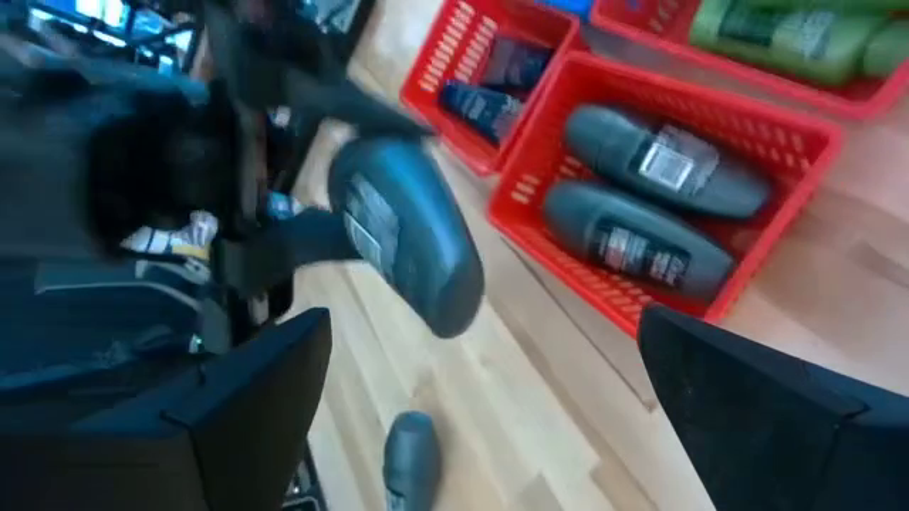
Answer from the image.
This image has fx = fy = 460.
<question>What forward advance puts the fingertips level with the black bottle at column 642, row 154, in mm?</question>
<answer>150 millimetres</answer>
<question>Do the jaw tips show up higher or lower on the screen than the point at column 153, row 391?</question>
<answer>higher</answer>
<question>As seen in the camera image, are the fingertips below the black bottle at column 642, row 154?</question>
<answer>yes</answer>
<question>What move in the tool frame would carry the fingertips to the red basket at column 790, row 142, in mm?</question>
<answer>132 millimetres to the right / 32 millimetres up / 102 millimetres forward</answer>
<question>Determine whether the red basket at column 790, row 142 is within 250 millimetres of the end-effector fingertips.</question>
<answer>yes</answer>
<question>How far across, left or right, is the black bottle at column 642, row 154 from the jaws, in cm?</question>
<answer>8.9 centimetres to the right</answer>
